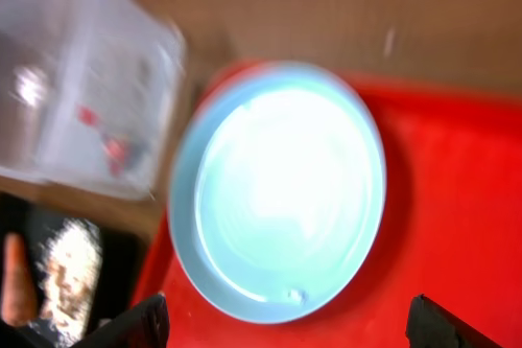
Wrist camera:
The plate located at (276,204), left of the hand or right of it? left
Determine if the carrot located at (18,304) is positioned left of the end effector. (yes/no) yes
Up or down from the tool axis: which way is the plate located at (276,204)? down
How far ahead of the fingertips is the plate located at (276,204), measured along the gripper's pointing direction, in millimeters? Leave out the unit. 159
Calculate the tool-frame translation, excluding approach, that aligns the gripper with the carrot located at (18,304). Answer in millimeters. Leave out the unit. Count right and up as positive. (-310, -209)
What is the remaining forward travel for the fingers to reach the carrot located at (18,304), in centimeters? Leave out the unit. 22.0
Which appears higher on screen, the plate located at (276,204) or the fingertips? the plate located at (276,204)
